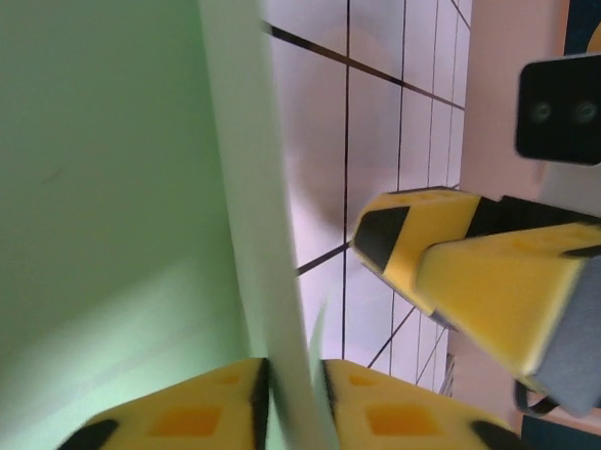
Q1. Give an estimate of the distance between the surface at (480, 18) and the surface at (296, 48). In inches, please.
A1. approx. 20.7 in

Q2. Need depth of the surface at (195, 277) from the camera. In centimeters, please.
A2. approx. 12.9 cm

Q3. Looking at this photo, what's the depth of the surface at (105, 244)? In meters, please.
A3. approx. 0.100 m

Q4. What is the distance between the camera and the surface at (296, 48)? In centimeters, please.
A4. approx. 16.8 cm

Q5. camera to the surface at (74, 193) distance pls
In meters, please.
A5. approx. 0.091 m

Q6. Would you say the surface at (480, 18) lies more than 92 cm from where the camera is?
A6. no

